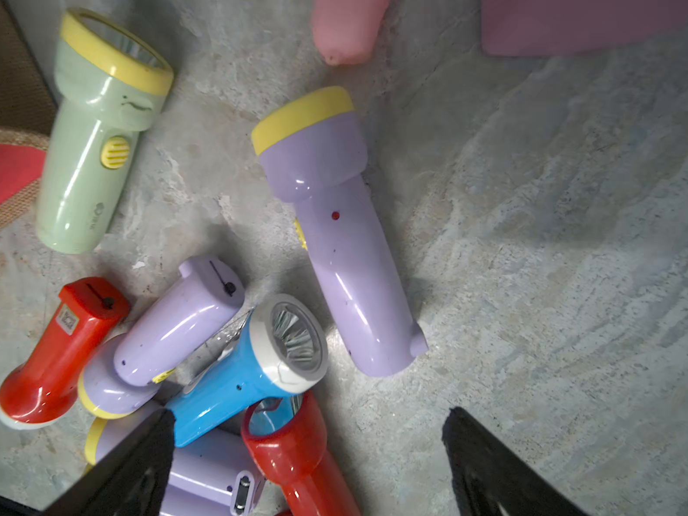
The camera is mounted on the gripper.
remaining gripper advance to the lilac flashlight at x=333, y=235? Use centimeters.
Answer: Roughly 5.7 centimeters.
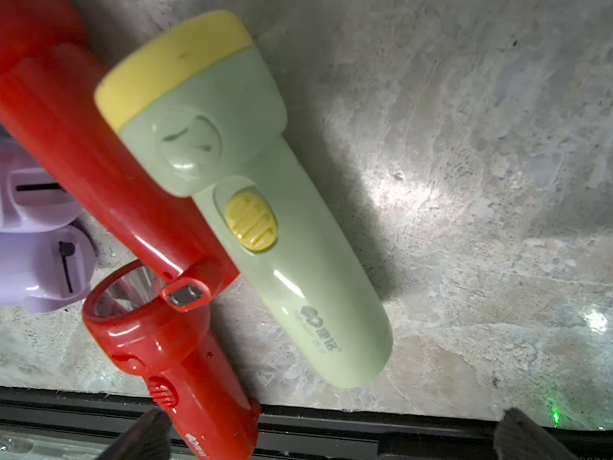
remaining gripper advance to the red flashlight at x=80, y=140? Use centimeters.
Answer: Roughly 4.4 centimeters.
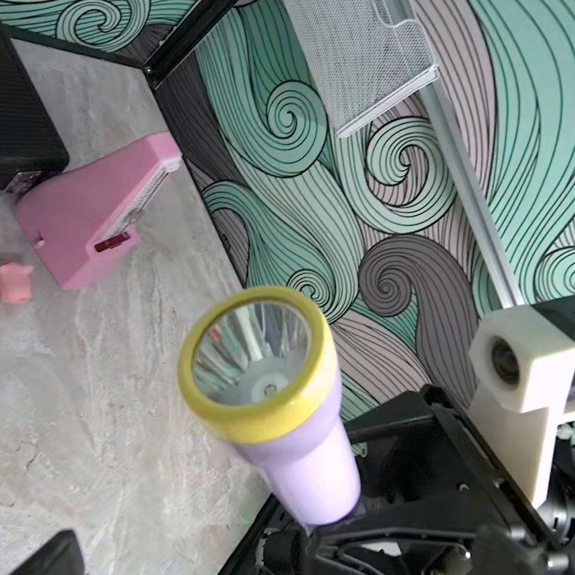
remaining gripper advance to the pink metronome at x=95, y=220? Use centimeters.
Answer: Roughly 36.1 centimeters.
